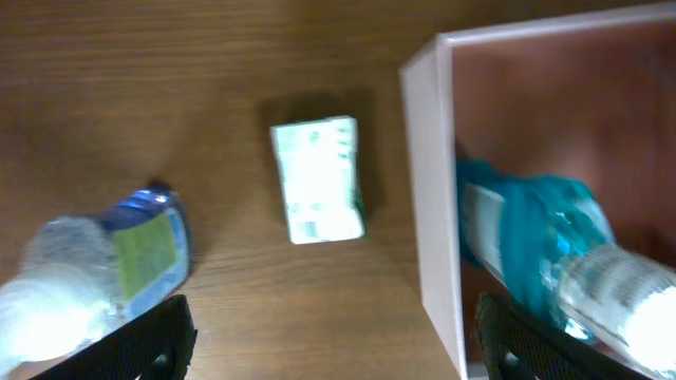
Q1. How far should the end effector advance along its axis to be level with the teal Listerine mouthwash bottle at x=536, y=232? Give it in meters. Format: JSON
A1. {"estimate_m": 0.052}

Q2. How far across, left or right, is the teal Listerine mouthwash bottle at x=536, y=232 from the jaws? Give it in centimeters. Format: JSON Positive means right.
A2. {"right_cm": 8.5}

